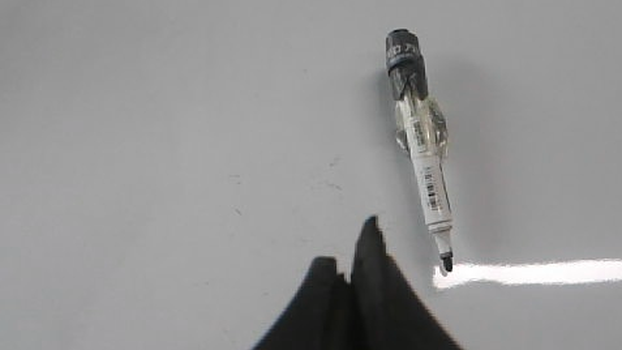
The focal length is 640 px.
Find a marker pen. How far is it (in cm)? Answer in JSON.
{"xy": [420, 145], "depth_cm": 34.9}
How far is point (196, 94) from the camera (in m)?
0.39
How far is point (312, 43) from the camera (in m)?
0.39
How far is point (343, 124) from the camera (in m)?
0.38
